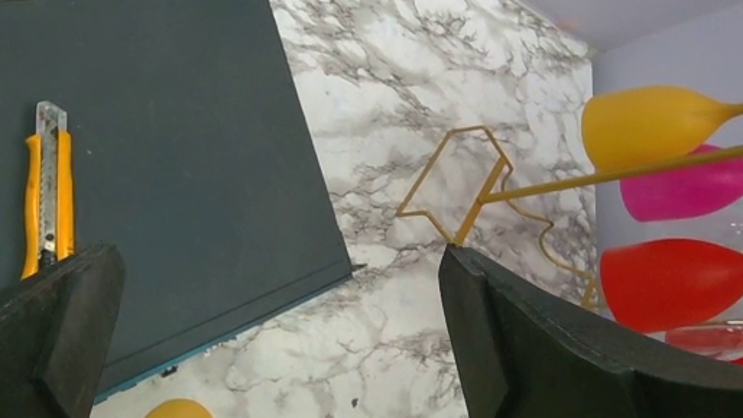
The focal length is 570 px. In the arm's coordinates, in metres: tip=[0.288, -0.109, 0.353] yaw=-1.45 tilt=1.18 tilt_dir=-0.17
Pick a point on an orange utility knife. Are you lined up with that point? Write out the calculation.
Orange utility knife: at (48, 210)
Spot straight below the gripper: (39, 294)
Offset right in the image ≈ -0.010 m
Offset up in the image ≈ 0.054 m
Image right, in the arm's axes = (cos(yaw), sin(yaw)) = (cos(-1.45), sin(-1.45)) = (0.121, -0.993)
Image up, in the arm's axes = (-sin(yaw), cos(yaw)) = (0.993, 0.121)
Move = offset right × image right + offset up × image up = -0.010 × (0.121, -0.993) + 0.054 × (0.993, 0.121) = (0.052, 0.016) m
New position = tip + move = (0.288, -0.109) + (0.052, 0.016) = (0.340, -0.093) m
Length of the move = √(0.052² + 0.016²) = 0.054 m
Lined up (within 0.02 m)? 0.054 ≥ 0.02, so no
